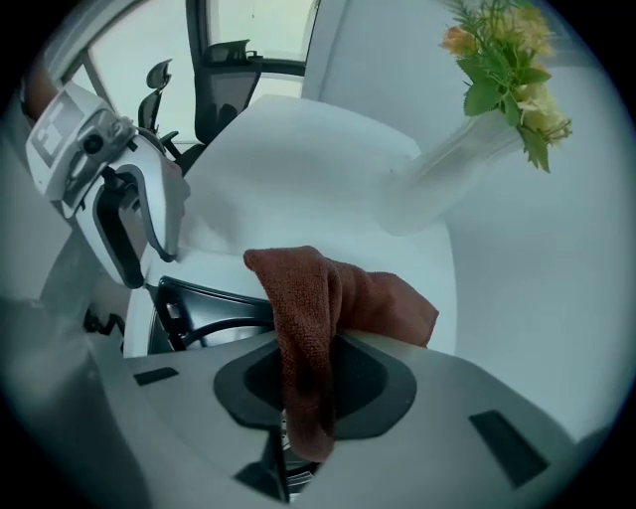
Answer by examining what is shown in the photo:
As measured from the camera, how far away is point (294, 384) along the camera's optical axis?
0.240 ft

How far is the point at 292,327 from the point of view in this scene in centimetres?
7.8

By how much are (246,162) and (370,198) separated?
25.6cm

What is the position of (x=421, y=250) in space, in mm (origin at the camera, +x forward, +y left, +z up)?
(276, -218, 6)

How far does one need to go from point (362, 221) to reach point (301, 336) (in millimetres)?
231

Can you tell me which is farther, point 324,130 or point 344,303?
point 324,130

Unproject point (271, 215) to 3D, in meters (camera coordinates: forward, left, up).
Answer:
(0.228, 0.071, 0.060)

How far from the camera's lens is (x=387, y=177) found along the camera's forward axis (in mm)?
321

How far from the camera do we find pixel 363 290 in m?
0.117

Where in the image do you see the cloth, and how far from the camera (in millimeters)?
[327,297], 93 millimeters

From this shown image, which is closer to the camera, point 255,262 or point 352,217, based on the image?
point 255,262

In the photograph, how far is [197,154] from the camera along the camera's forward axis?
2.406 feet

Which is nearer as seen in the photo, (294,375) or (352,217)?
(294,375)

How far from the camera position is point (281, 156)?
27.5 centimetres

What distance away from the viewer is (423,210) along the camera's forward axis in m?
0.190

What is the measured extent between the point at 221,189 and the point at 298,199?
13.8 cm

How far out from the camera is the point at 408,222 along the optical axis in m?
0.227

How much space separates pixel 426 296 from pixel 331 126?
0.488m
